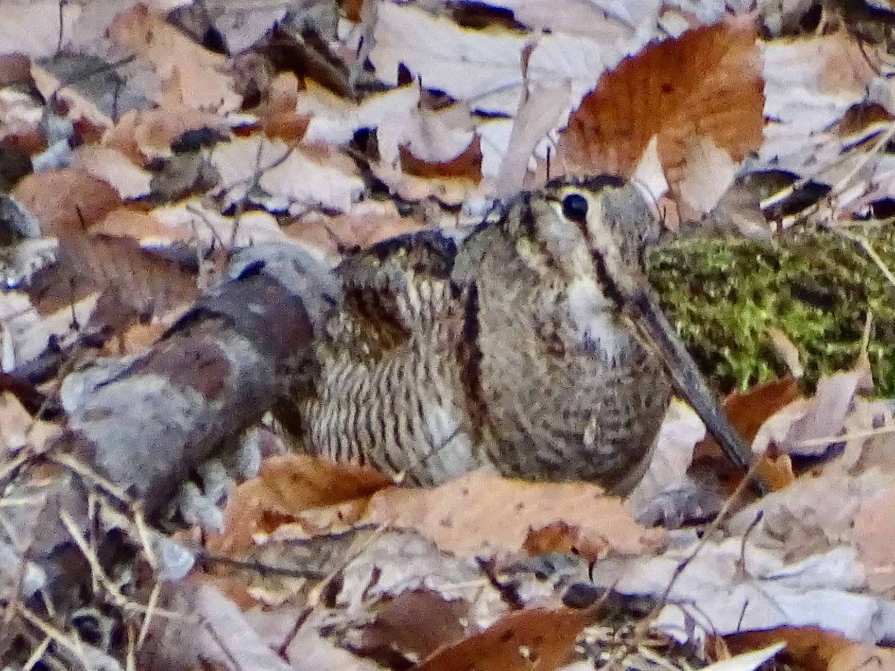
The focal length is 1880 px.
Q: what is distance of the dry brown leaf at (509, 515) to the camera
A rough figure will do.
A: Roughly 0.51 metres from the viewpoint.
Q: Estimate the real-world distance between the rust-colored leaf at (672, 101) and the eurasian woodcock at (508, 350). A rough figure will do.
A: Estimated: 0.13 metres.
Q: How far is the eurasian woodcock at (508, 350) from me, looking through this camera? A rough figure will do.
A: Its depth is about 0.55 metres.
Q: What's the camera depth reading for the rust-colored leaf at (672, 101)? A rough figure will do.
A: Maybe 0.64 metres.
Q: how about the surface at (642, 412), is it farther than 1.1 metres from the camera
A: no
